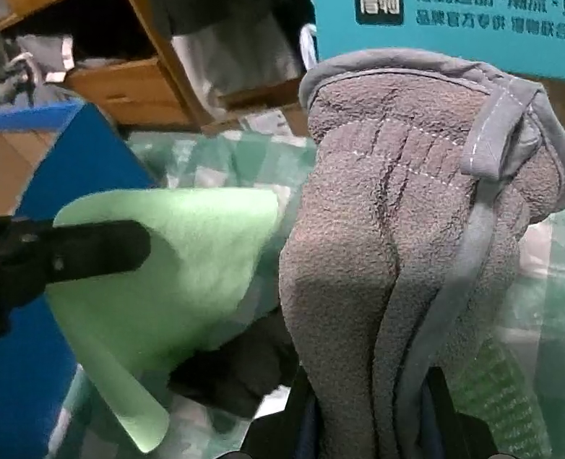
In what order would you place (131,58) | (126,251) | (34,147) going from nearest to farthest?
(126,251), (34,147), (131,58)

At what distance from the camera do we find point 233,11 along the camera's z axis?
57.1 cm

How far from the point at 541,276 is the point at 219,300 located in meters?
0.183

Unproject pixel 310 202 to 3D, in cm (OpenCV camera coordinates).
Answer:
(0.7, -0.7, 12.0)

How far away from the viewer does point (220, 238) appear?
0.187 metres

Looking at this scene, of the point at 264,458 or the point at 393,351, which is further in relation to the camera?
the point at 393,351

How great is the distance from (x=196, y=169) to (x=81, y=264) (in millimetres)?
222

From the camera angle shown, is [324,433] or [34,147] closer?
[324,433]

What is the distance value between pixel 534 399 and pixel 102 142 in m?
0.320

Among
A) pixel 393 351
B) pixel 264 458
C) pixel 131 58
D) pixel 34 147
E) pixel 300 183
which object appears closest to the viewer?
pixel 264 458

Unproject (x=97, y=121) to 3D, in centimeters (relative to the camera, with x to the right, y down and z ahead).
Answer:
(-13.3, -7.7, 29.1)

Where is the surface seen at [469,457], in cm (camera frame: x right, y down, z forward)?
(3.4, 4.4, 7.2)

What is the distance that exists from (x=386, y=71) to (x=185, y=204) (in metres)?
0.096

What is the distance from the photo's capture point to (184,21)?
0.568 metres

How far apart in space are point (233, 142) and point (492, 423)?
272 millimetres

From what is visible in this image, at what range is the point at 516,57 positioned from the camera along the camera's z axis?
1.252 feet

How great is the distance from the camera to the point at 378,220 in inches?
4.30

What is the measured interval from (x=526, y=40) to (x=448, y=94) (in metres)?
0.357

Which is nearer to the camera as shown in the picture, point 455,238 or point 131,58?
point 455,238

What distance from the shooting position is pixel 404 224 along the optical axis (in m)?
0.108

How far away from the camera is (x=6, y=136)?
40.7 cm

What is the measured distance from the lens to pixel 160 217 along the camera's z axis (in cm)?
17.1

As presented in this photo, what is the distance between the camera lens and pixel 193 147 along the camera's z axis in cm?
37.6
